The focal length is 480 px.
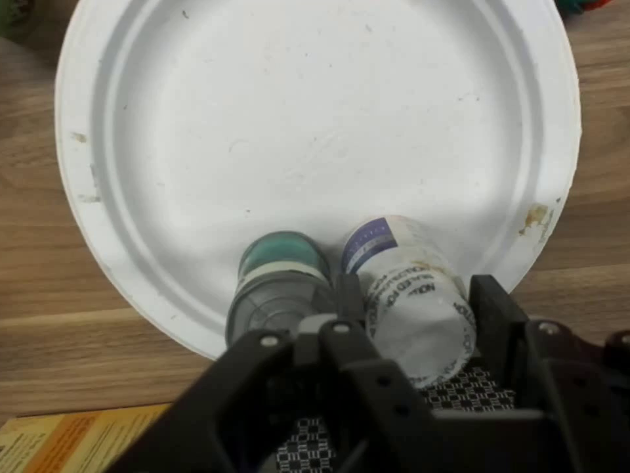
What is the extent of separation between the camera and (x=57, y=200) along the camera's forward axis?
239 mm

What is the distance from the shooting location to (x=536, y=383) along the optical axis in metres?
0.105

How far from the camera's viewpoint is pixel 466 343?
153 mm

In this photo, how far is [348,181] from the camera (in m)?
0.229

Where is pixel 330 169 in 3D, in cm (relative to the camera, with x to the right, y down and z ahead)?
(0.7, -3.1, 22.7)

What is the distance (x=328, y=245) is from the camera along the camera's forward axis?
238mm

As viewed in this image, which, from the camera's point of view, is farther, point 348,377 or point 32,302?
point 32,302

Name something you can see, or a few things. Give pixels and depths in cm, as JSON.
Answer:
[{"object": "held bottle", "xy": [413, 303], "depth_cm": 15.1}, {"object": "white tray", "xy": [314, 118], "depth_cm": 22.1}]

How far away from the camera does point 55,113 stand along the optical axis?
0.745ft

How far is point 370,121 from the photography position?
220mm

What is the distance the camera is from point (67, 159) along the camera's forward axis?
0.699 feet

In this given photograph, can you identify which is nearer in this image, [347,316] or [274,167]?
[347,316]

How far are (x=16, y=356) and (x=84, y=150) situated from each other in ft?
0.428

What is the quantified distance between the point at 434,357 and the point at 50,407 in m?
0.228

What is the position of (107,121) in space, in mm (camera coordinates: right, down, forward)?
(-91, -50, 214)

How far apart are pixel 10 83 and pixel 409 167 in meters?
0.187

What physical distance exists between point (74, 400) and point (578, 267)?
27.8cm
